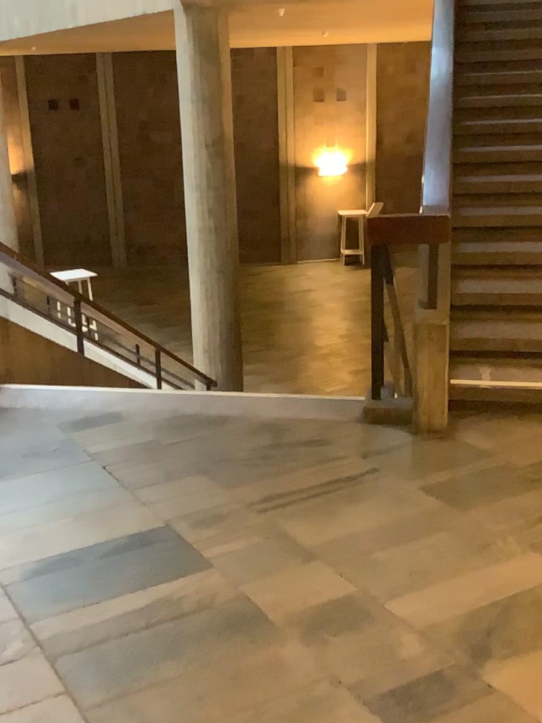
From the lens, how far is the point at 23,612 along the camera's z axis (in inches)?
109

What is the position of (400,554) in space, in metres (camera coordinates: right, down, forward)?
(0.41, 0.61, 3.06)

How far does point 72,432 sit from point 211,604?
160 centimetres

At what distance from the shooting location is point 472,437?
13.2 feet

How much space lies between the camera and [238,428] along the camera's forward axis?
4.23m

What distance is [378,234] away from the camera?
3895mm

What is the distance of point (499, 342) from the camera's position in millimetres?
4673

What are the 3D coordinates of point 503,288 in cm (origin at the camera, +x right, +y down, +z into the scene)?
(121, -37, 497)

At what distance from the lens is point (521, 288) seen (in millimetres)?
4940

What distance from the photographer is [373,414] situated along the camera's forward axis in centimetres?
437

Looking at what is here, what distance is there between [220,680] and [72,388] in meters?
2.61

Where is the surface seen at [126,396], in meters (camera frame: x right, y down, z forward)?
(-0.71, 0.17, 4.65)

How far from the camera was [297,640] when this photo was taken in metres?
2.61

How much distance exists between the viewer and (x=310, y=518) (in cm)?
333
